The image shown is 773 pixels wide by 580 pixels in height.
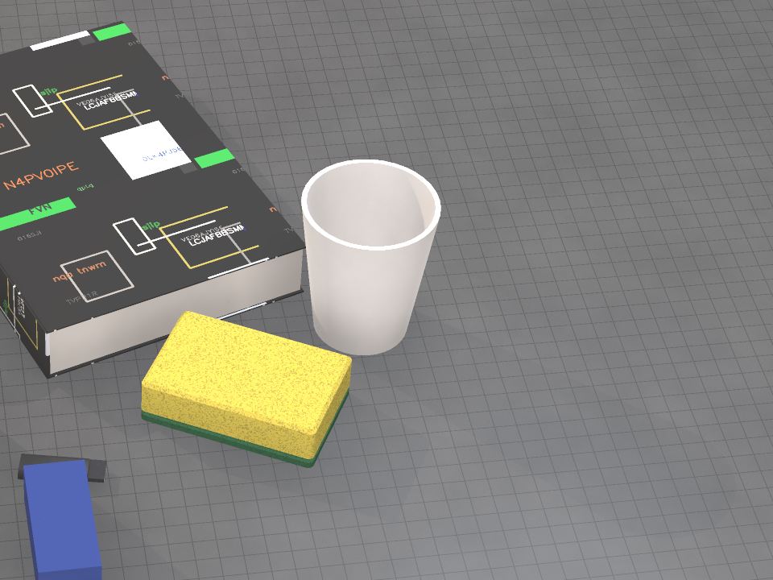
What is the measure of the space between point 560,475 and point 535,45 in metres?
0.395

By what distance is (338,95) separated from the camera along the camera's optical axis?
1615 millimetres

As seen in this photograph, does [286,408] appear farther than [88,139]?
No

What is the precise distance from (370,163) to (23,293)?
8.22 inches

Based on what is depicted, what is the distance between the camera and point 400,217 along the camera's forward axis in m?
1.437

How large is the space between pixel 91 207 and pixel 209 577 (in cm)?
26.4

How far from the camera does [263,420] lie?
135.5 cm

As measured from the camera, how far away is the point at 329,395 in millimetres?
1370

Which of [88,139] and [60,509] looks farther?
[88,139]

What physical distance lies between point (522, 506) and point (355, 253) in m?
0.165

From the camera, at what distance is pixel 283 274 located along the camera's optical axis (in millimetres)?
1457

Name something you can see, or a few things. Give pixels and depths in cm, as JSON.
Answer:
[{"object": "block", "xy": [61, 522], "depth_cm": 129.0}, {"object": "cup", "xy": [365, 278], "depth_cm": 138.6}]

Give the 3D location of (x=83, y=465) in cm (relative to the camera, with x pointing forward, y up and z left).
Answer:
(132.1, -9.2, 16.0)

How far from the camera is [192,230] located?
1.452 m

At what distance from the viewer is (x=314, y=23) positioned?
167.0cm

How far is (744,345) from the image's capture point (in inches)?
57.79

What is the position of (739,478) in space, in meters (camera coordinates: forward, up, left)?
(1.387, -0.105, -0.196)

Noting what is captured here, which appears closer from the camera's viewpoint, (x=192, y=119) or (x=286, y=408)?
(x=286, y=408)
